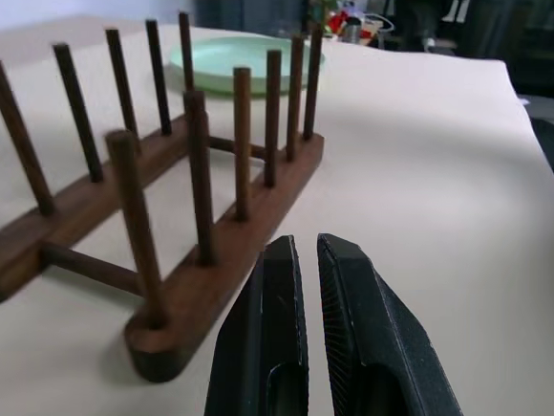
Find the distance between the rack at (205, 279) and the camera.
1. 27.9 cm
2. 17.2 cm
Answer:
2
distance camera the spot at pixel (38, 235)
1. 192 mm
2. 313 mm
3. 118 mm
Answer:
1
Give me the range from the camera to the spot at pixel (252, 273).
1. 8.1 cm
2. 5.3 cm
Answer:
1
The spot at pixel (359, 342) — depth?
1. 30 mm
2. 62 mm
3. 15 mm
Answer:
2
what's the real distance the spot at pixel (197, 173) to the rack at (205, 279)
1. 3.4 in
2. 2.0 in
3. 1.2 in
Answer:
2
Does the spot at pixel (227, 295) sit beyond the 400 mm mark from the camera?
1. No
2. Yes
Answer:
1
